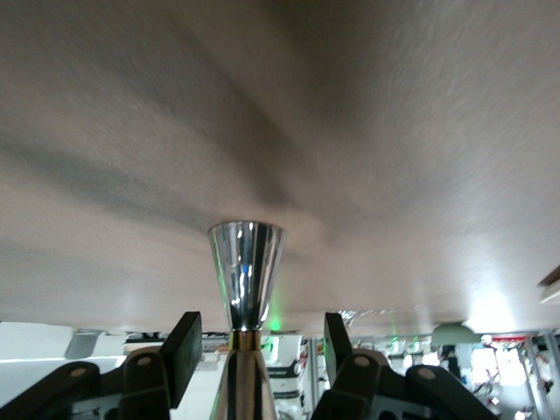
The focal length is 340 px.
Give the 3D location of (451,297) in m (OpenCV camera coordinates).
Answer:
(0.217, 0.109, 0.435)

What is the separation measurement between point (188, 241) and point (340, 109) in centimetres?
12.6

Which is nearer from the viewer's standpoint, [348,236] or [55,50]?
[55,50]

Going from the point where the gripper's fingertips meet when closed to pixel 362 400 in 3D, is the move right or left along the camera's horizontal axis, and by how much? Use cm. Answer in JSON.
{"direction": "right", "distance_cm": 3.1}

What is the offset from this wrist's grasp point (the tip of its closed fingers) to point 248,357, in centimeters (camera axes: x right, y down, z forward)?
(-0.5, 0.1, -1.5)

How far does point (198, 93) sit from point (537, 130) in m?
0.094

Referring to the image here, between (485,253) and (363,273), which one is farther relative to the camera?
(363,273)

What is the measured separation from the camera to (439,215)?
157mm

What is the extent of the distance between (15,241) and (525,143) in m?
0.233

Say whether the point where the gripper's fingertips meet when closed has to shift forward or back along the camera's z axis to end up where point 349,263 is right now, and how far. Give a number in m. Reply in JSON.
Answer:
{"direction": "forward", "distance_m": 0.080}

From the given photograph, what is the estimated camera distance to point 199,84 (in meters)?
0.077

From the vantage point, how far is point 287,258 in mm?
223

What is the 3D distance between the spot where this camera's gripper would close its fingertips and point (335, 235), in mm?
66

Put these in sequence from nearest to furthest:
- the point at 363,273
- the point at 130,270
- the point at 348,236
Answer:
the point at 348,236, the point at 130,270, the point at 363,273

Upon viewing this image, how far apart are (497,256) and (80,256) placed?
27.7 cm

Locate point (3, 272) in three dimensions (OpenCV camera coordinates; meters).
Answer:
(-0.207, 0.043, 0.248)

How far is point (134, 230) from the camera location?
16.7cm

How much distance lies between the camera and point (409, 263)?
0.248 meters

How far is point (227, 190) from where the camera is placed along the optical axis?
0.417 feet

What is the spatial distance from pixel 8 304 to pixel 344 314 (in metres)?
0.467

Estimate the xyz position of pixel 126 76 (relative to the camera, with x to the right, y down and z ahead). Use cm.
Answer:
(-3.4, -3.0, 7.4)

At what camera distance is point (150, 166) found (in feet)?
0.361

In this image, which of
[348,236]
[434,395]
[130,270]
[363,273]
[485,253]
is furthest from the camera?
[363,273]

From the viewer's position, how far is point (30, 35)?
2.51 inches

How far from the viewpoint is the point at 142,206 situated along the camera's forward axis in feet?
0.458

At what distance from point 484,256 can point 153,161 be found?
22.5cm

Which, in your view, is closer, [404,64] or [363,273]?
[404,64]
